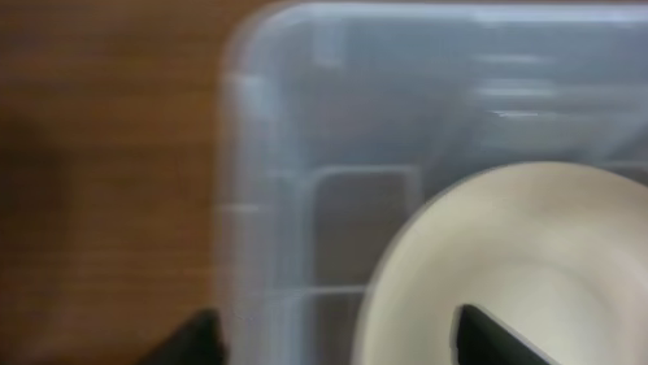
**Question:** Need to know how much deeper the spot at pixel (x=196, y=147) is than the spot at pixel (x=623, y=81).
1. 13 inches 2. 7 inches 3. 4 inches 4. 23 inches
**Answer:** 3

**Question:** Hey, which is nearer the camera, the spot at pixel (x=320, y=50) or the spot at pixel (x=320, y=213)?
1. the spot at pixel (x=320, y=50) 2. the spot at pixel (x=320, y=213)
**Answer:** 1

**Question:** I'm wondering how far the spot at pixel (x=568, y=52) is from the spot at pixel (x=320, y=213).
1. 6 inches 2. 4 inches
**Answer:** 1

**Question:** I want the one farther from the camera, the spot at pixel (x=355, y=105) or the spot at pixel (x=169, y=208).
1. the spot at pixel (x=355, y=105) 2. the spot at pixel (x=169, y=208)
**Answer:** 2

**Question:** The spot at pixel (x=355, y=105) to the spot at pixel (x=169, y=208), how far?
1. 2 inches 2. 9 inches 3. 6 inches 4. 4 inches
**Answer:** 3

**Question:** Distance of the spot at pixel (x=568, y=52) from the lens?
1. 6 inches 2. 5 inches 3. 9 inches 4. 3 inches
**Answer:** 1

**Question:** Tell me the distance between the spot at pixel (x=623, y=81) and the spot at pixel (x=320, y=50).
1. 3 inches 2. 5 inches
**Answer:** 2

